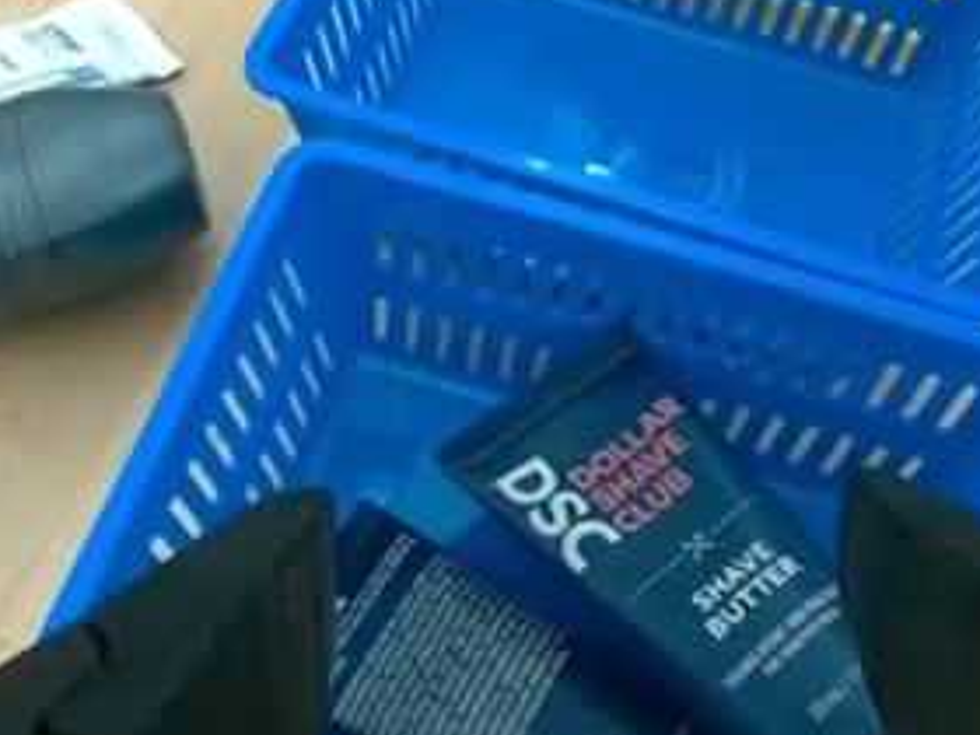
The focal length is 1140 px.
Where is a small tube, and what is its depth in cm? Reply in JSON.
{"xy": [92, 50], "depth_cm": 28.4}
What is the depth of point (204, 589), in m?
0.079
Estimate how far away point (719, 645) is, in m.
0.174
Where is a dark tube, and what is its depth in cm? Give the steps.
Position in the image: (596, 463)
Endpoints: (677, 683), (815, 549)
Apparent span = √((815 − 677)² + (683 − 549)²) = 192 px
Physical span ≈ 3.1 cm
Depth = focal length × physical span ÷ apparent span = 1140 × 3.1 ÷ 192 = 18.4 cm
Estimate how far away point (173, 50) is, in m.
0.293
